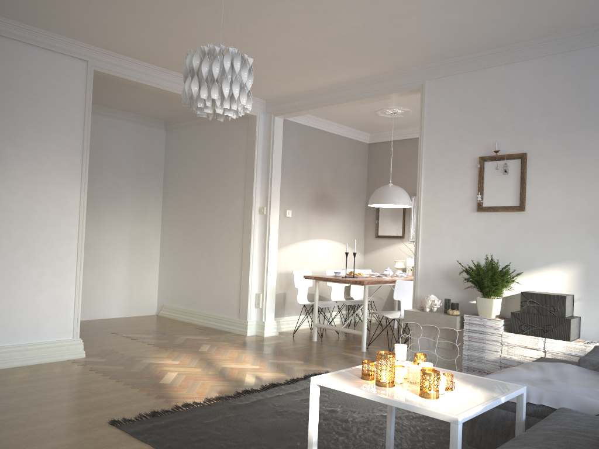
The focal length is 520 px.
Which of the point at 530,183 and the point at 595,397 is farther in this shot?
the point at 530,183

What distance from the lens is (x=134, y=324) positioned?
658 centimetres

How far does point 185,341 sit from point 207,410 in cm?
237

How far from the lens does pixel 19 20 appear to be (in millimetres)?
4134

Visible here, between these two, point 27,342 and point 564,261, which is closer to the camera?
point 564,261

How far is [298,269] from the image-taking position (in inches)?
266

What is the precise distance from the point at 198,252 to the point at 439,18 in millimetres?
4295

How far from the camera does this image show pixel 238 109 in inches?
102

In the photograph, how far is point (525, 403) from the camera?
7.72ft

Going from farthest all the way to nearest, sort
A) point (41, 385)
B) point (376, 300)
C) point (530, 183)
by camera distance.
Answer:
point (376, 300), point (530, 183), point (41, 385)

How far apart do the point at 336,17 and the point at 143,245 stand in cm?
462

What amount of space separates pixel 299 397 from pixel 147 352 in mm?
1956

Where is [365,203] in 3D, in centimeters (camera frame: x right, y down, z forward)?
(99, -44, 781)

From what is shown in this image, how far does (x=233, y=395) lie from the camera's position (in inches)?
146

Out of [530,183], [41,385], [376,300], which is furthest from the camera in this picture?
[376,300]

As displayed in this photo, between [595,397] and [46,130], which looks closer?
[595,397]

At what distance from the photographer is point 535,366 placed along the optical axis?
305 centimetres

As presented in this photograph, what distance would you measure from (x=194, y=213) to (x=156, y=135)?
1388 mm

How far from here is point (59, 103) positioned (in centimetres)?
451

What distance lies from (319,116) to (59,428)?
4.94m

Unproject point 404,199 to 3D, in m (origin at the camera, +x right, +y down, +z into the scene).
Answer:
(1.25, -0.40, 6.17)

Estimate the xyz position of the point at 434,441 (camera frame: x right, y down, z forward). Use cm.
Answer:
(78, 120, 298)

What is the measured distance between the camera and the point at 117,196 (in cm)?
702
